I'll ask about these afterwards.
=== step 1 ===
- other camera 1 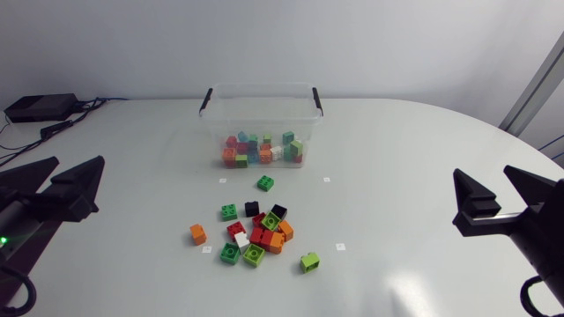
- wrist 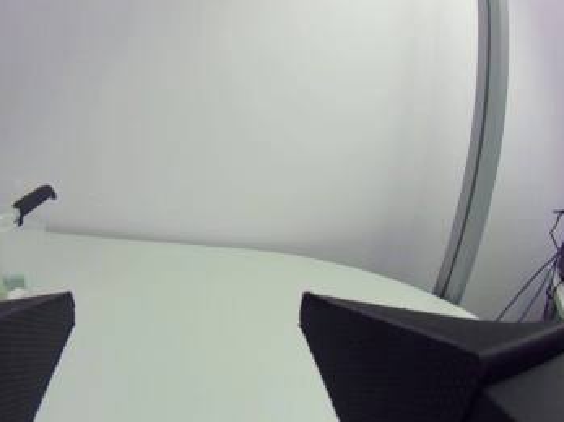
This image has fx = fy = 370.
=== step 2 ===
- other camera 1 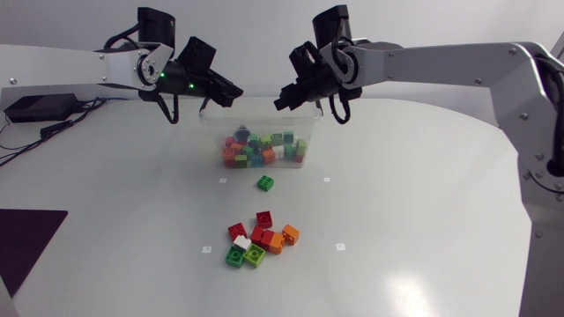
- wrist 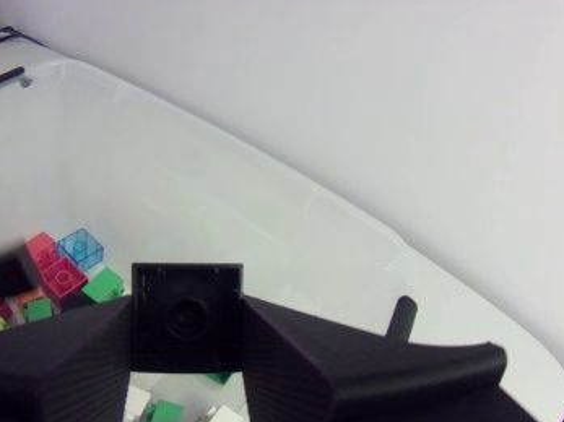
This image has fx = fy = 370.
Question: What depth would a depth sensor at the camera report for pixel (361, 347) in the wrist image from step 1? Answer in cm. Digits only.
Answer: 8.3

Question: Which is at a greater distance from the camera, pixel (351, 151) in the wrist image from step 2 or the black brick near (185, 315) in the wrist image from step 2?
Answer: pixel (351, 151) in the wrist image from step 2

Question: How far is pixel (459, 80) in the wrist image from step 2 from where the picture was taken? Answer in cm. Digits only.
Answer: 36.5

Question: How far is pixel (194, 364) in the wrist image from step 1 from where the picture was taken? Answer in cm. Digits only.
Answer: 41.5

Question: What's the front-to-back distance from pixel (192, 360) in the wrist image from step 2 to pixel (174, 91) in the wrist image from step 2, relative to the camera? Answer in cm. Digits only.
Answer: 44.4

